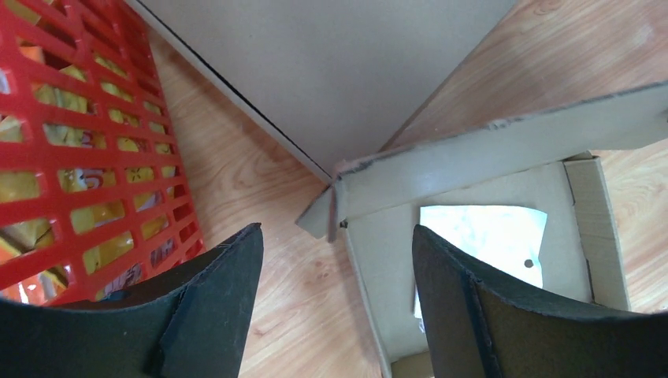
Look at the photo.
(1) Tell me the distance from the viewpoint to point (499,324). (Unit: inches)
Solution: 2.7 in from the camera.
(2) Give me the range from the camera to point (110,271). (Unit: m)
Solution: 0.133 m.
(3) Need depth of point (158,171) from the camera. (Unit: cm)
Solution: Roughly 20.9 cm.
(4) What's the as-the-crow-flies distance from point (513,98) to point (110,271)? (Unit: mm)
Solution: About 299 mm apart.
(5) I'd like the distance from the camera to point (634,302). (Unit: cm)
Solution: Roughly 30.2 cm.
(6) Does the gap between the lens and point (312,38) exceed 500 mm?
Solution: no
